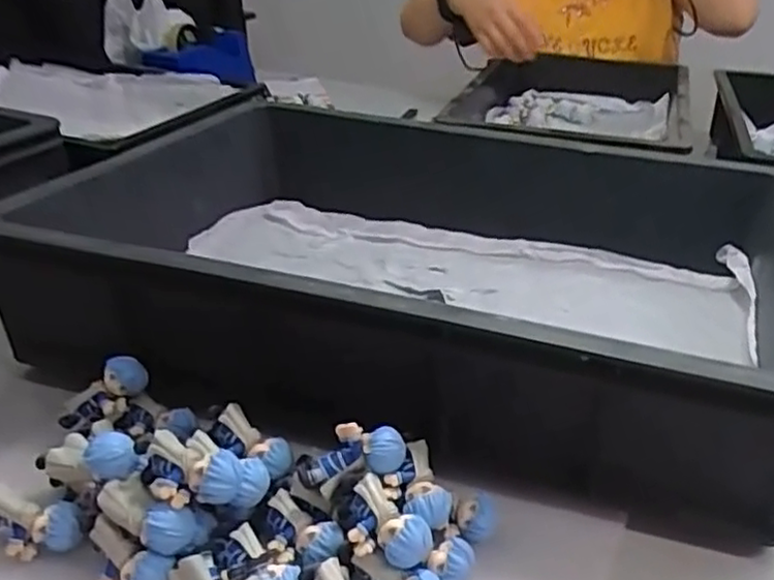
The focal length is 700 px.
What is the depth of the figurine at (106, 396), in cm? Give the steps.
Edge pixels: (58, 420), (154, 420)
Real size ≈ 6.6 cm
Size in pixels = 154 - 58 = 96 px
Distance = focal length × real size / size in pixels = 700 × 6.6 / 96 = 48.1 cm
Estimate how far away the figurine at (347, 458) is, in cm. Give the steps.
Edge pixels: (295, 475), (404, 439)
Real size ≈ 6.7 cm
Size in pixels = √((404 - 295)² + (475 - 439)²) = 115 px
Distance = focal length × real size / size in pixels = 700 × 6.7 / 115 = 40.8 cm
